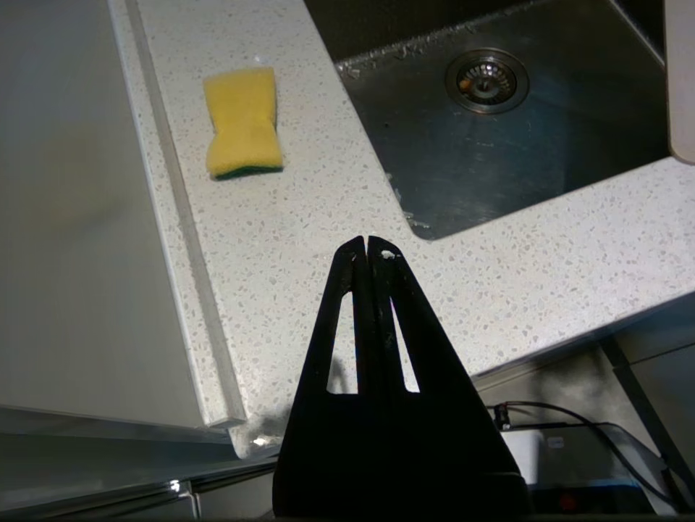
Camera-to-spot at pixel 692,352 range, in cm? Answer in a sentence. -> The camera sees the spot at pixel 692,352 at a depth of 86.5 centimetres.
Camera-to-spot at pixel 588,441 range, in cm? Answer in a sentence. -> The camera sees the spot at pixel 588,441 at a depth of 89.5 centimetres.
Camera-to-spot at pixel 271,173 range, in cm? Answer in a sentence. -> The camera sees the spot at pixel 271,173 at a depth of 37.7 centimetres.
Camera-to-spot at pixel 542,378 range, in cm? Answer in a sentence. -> The camera sees the spot at pixel 542,378 at a depth of 112.4 centimetres.
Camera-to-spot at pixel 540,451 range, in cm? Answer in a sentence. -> The camera sees the spot at pixel 540,451 at a depth of 89.9 centimetres.
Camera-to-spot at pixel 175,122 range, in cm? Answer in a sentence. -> The camera sees the spot at pixel 175,122 at a depth of 39.8 centimetres.
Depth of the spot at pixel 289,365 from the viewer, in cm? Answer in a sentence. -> From the lens, the spot at pixel 289,365 is about 31.7 centimetres away.
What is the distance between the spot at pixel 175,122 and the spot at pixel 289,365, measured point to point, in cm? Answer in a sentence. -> The distance separating the spot at pixel 175,122 and the spot at pixel 289,365 is roughly 23.2 centimetres.
